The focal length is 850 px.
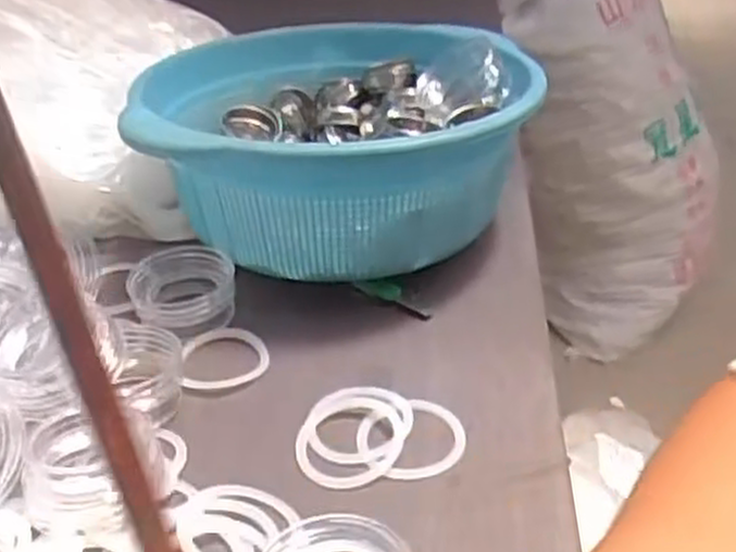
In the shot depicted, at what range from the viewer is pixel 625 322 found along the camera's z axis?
1595 mm

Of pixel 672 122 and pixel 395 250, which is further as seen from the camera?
pixel 672 122

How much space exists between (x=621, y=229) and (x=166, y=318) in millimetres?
1151

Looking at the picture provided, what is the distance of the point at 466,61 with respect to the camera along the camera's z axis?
2.127 feet

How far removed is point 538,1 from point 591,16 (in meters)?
0.099

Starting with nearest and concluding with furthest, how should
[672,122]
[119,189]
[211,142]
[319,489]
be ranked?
[319,489]
[211,142]
[119,189]
[672,122]

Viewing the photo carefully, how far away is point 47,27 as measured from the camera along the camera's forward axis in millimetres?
679

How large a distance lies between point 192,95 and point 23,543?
0.380 metres

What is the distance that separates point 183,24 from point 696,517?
63.9 centimetres

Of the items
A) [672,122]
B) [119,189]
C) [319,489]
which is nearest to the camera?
[319,489]

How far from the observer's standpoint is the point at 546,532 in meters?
0.404

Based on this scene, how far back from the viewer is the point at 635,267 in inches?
61.69

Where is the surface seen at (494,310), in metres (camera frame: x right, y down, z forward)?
(0.082, 0.022, 0.554)

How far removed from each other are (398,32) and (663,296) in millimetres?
1071

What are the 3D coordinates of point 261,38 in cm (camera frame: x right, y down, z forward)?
(-8.9, -19.9, 69.9)

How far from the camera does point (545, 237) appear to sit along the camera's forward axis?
1609 millimetres

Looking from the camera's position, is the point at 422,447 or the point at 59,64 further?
the point at 59,64

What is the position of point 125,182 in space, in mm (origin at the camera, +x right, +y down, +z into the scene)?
(-180, -70, 622)

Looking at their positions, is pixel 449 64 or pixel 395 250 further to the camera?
pixel 449 64

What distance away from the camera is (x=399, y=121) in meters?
0.622

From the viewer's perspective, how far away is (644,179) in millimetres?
1498

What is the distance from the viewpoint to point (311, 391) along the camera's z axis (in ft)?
1.642

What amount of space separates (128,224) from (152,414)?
0.213m
